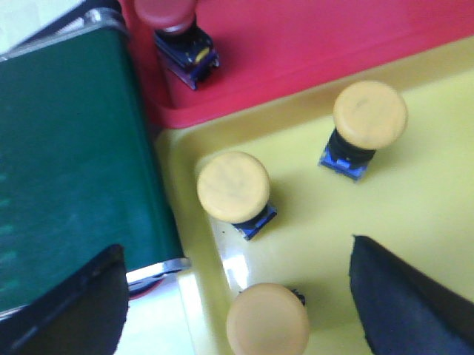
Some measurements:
Q1. If I wanted my jaws lined up with the red button at 173,15, how far would I slide sideways (centimetres)? Round it.
A1. Around 4 cm to the left.

Q2. In tool terms, how much left/right and up/down until the tool tip points at the red tray at 280,47 (centimetres)? Round it.
A2. Go 3 cm to the right and 6 cm up.

Q3. The yellow tray at 412,203 closer than 8 cm to the fingertips?
A3. No.

